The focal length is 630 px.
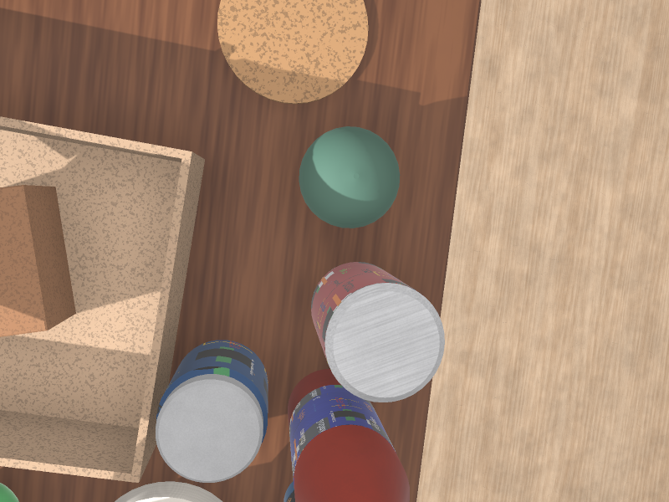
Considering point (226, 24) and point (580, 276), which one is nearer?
point (226, 24)

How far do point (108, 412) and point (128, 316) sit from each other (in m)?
0.07

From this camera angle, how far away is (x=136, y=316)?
44.2 cm

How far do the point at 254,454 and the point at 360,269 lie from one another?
0.13m

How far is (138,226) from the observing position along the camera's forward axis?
437 mm

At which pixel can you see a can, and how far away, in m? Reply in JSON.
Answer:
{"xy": [376, 332], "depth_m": 0.338}

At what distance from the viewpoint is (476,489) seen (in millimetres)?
1374

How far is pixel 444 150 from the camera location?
0.46 m

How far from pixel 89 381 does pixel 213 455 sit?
13.4 centimetres

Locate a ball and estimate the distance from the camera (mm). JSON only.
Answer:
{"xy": [349, 177], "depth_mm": 385}

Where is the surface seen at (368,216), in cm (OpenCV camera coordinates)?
(2.2, -2.2, 40.2)

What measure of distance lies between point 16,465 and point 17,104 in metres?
0.23

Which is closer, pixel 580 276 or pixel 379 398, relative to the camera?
pixel 379 398

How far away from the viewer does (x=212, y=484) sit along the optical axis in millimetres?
460

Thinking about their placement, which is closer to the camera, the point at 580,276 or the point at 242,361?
the point at 242,361

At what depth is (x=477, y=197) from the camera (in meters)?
1.32

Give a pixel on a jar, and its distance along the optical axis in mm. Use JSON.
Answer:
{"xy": [213, 412], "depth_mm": 358}

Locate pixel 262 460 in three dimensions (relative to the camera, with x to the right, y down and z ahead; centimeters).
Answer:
(-5.3, 15.3, 46.3)

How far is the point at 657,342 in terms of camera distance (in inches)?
54.70

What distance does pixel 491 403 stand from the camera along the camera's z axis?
1.36m
